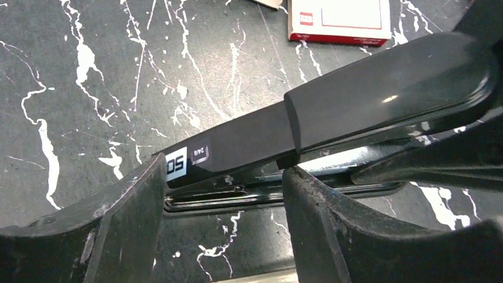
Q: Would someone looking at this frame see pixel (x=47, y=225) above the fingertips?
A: no
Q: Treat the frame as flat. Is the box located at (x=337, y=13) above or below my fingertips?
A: above
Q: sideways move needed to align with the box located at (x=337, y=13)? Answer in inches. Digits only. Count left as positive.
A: -3.0
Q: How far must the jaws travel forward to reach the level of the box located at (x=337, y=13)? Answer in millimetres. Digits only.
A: 112
